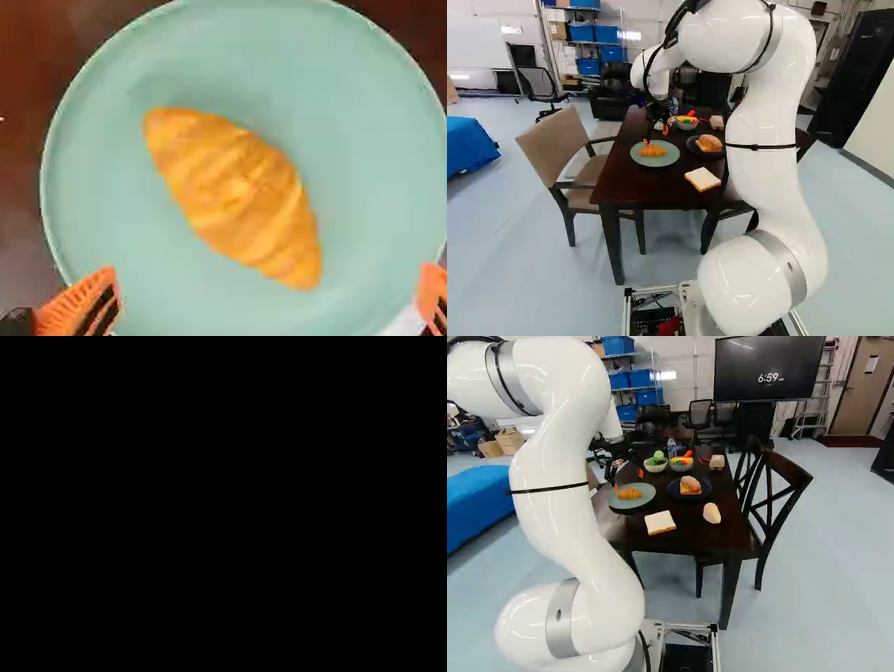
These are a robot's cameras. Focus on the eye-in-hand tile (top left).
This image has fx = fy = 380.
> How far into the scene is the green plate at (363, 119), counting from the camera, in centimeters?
23.6 cm
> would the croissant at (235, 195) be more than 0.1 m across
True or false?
False
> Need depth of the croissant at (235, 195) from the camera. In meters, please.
0.204 m
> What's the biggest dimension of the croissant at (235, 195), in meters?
0.126 m
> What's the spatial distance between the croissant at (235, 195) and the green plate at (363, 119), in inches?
3.8 in
